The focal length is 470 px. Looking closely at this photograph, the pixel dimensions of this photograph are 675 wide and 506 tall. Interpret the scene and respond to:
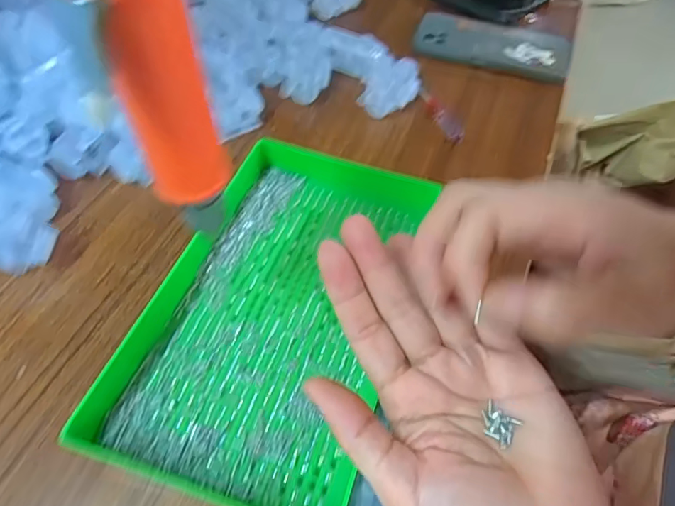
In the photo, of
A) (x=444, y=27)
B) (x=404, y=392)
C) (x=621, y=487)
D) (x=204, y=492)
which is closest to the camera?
(x=404, y=392)

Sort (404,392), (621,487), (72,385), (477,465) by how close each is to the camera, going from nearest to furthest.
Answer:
(477,465) < (404,392) < (72,385) < (621,487)

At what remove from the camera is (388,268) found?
204 millimetres

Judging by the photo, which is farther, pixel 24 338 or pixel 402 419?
pixel 24 338

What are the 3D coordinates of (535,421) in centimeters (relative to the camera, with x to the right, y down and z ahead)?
(8.3, 7.0, 19.0)

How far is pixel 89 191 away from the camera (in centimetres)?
37.6

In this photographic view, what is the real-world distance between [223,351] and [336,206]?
0.472ft

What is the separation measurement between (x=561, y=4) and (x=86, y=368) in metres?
0.63

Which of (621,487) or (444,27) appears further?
(444,27)

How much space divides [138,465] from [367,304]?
14.5 centimetres

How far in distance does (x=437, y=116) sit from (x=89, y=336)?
347 mm

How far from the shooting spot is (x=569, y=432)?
7.30 inches

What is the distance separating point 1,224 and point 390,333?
265mm

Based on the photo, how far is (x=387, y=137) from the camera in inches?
17.30

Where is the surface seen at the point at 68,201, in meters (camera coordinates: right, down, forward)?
(-0.209, -0.040, 0.370)

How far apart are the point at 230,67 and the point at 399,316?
12.94 inches

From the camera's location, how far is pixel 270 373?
284 mm

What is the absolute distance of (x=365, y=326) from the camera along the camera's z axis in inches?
8.07

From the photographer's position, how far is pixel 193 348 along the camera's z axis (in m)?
0.29

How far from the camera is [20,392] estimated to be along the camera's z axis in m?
0.28

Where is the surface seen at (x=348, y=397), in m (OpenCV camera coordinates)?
(0.005, 0.062, 0.197)

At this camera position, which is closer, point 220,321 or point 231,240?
point 220,321

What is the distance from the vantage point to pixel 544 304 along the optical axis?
173 millimetres
